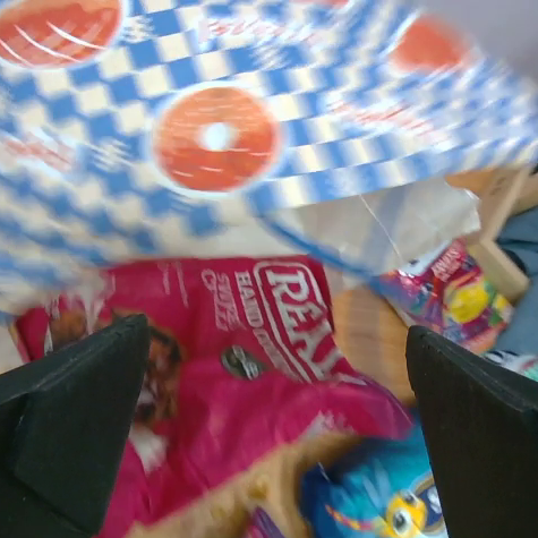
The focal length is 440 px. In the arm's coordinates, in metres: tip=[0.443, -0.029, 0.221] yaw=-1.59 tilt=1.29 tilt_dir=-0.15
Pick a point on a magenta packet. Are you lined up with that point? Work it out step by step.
Magenta packet: pixel (249, 363)
Where the gripper would land, going straight down: (188, 382)
Gap right in the picture ≈ 0.033 m
Gap up in the picture ≈ 0.012 m
Picture right, in the arm's axes = (cos(yaw), sin(yaw)) = (cos(-1.59), sin(-1.59)) = (-0.019, -1.000)
Picture up, in the arm's axes = (-sin(yaw), cos(yaw)) = (1.000, -0.019)
Move = gap right × picture right + gap up × picture up = 0.033 × (-0.019, -1.000) + 0.012 × (1.000, -0.019) = (0.011, -0.033) m
Goal = tip + move = (0.443, -0.029) + (0.011, -0.033) = (0.454, -0.062) m
Distance to move = √(0.011² + (-0.033)²) = 0.035 m
Lined up (within 0.02 m)? 0.035 ≥ 0.02, so no
